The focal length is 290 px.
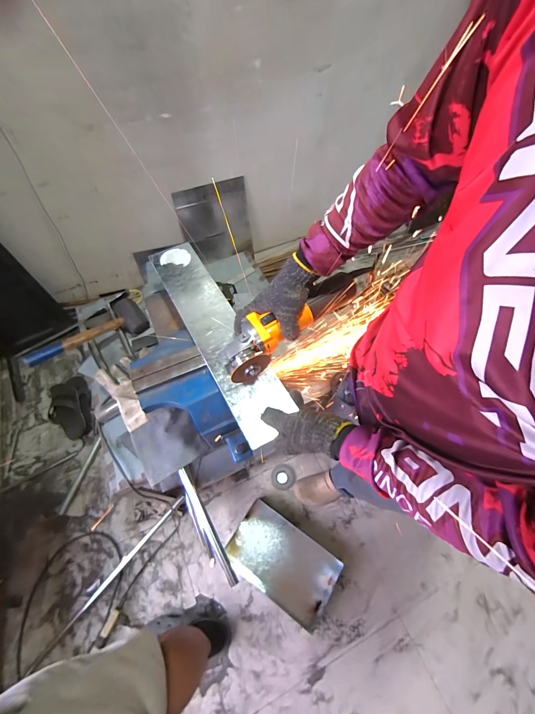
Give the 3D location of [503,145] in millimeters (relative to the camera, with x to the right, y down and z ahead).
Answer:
(150, -135, 187)

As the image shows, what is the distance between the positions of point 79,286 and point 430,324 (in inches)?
65.10

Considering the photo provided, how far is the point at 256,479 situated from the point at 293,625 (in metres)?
0.46

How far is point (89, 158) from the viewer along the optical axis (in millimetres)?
1100

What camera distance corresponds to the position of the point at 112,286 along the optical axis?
156.5 cm

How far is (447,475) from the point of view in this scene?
0.32 meters

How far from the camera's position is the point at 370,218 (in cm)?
39.7

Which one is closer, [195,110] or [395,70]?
[195,110]

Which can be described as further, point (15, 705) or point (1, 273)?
point (1, 273)

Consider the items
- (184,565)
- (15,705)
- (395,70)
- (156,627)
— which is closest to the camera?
(15,705)

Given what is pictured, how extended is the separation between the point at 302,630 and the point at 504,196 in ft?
4.09

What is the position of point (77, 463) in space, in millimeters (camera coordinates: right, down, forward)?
(-774, 435, 1195)

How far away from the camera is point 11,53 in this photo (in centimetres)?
83.6

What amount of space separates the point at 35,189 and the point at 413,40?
1.64 meters

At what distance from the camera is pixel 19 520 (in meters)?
1.06

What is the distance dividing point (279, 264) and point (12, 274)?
1.22 meters

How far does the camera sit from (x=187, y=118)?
3.702ft

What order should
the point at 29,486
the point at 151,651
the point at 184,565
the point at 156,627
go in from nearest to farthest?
the point at 151,651 → the point at 156,627 → the point at 184,565 → the point at 29,486

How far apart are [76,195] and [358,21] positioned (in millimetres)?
1273

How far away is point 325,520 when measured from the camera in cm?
110.3

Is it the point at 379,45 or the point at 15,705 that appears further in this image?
the point at 379,45

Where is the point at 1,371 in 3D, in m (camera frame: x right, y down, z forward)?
(-1.245, 0.067, 1.368)

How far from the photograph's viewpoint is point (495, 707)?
0.89m
